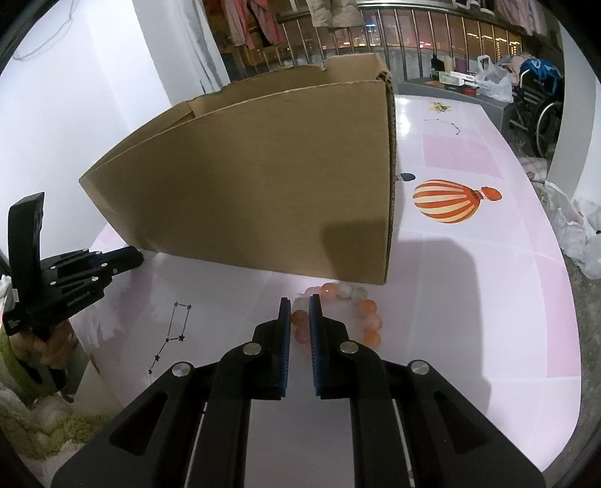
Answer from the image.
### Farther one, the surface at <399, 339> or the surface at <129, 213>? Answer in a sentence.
When the surface at <399, 339> and the surface at <129, 213> are compared by camera distance, the farther is the surface at <129, 213>.

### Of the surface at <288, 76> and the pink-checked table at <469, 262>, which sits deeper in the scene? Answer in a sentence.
Of the two, the surface at <288, 76> and the pink-checked table at <469, 262>, the farther is the surface at <288, 76>.

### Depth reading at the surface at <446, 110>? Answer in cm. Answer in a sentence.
Measured from the camera, the surface at <446, 110> is 30.0 cm away.

